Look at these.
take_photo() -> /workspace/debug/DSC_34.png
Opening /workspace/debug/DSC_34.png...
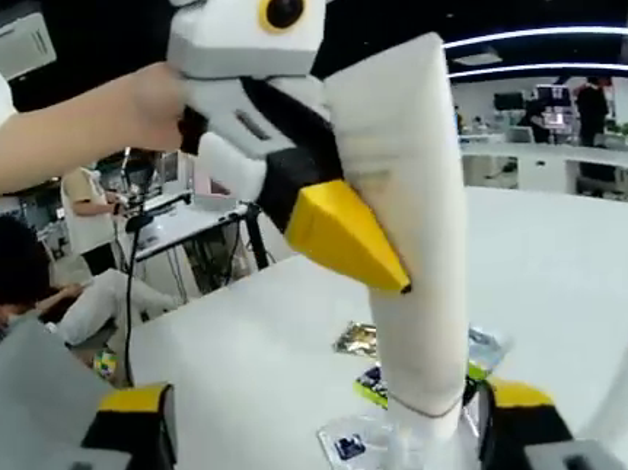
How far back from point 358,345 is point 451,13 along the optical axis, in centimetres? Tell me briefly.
Roughly 271.2 centimetres farther from the camera.
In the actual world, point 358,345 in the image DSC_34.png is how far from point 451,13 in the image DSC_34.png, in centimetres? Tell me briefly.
~455.6 centimetres
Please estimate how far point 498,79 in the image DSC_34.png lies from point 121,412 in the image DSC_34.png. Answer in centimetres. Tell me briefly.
About 633.1 centimetres.
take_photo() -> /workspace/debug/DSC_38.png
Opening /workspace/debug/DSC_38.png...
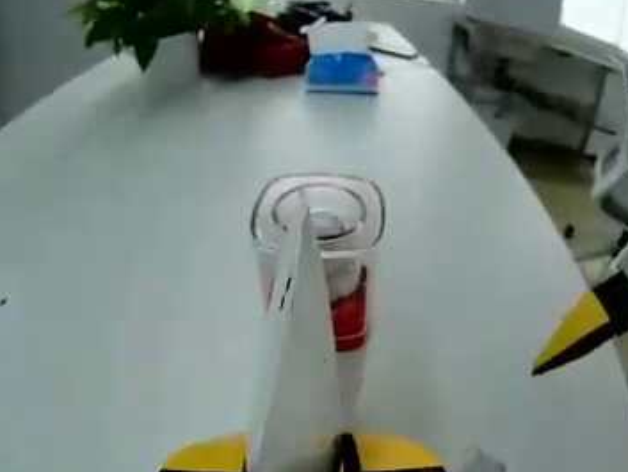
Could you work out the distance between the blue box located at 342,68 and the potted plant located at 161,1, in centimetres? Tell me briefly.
Best guess: 37.6 centimetres.
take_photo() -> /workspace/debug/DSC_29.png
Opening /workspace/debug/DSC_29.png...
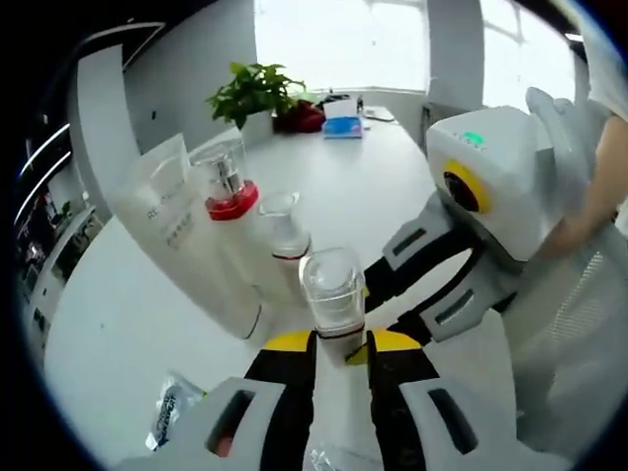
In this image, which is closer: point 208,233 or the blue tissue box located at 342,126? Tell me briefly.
The closer one is point 208,233.
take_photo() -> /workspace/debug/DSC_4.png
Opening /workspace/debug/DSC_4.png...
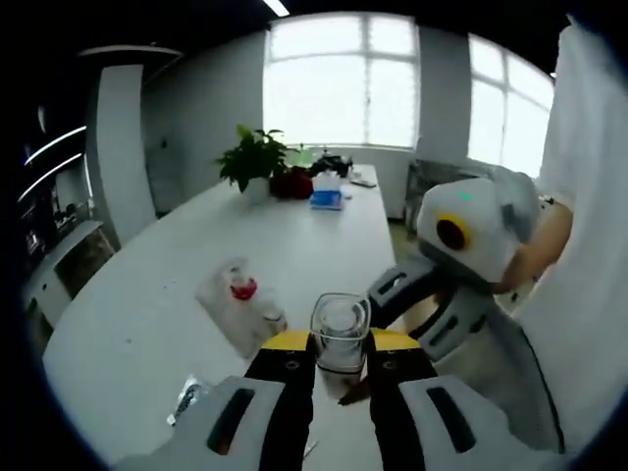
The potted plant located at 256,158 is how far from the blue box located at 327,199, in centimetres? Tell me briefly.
It's about 38.5 centimetres.
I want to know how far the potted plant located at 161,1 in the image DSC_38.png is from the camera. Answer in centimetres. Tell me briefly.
Roughly 58.1 centimetres from the viewpoint.
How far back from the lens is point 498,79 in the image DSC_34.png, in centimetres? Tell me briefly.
Point 498,79 in the image DSC_34.png sits about 440.9 centimetres away.
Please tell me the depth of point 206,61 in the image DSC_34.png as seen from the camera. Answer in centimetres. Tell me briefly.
The depth is 11.8 centimetres.
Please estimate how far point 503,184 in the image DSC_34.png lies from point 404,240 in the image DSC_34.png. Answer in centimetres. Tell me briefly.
I get 441.0 centimetres.
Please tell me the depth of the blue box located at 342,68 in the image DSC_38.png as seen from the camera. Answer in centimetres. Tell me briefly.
About 63.9 centimetres.
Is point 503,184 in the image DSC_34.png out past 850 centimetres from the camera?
no
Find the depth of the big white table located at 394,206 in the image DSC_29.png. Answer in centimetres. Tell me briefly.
Roughly 32.4 centimetres from the viewpoint.
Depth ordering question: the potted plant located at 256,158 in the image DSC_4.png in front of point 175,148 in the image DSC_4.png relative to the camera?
yes
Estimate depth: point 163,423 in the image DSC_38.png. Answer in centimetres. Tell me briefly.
Approximately 20.9 centimetres.
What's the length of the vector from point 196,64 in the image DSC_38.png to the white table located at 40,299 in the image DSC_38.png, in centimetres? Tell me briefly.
Around 64.8 centimetres.
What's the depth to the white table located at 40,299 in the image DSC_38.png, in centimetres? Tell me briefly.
Close to 28.6 centimetres.
